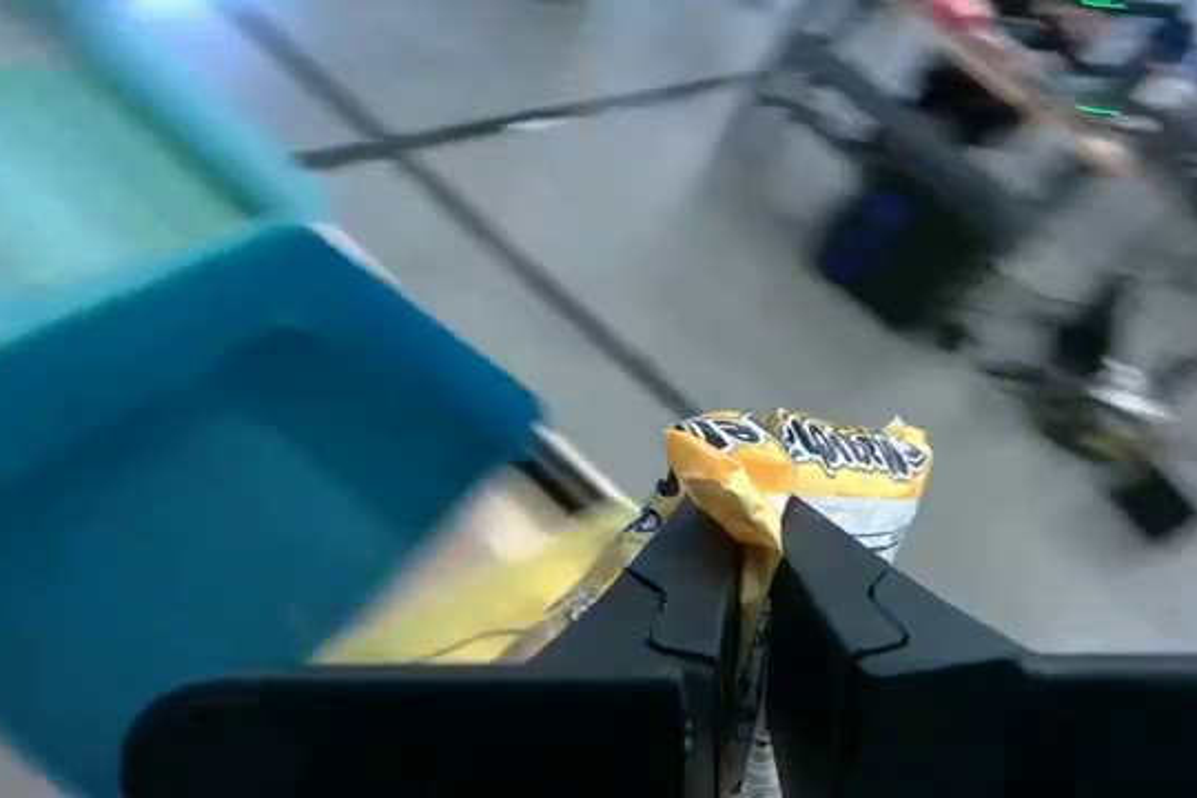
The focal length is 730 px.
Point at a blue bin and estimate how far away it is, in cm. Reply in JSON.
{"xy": [244, 424], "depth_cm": 39.2}
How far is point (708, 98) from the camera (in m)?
3.32
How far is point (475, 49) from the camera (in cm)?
259.2
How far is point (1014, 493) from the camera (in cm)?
240.7
